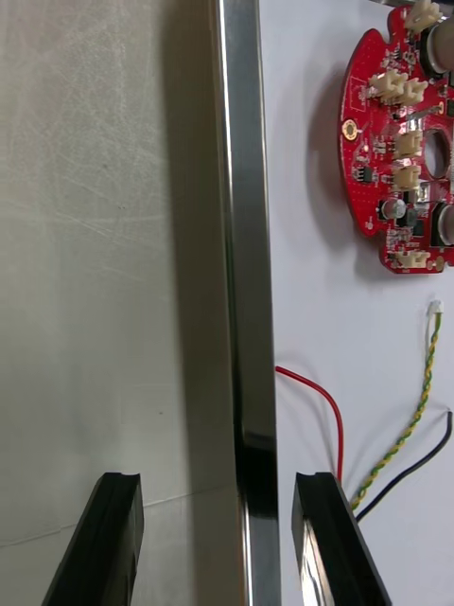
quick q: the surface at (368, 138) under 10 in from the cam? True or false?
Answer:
true
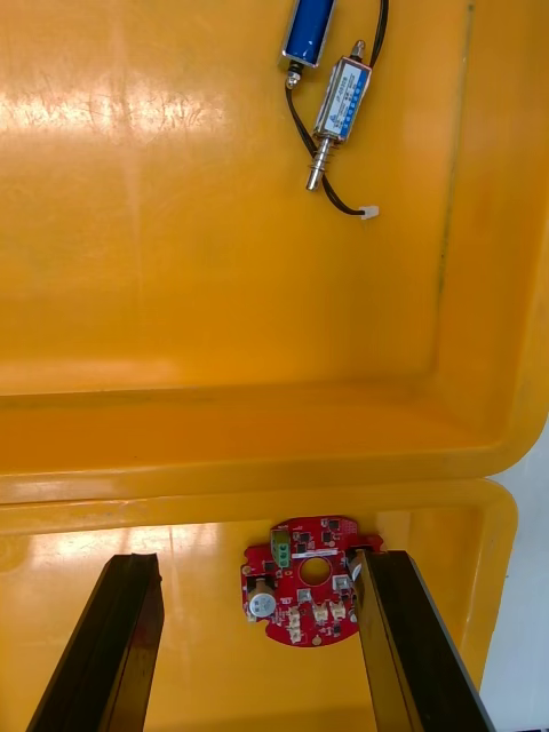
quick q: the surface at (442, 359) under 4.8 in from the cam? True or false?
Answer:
false
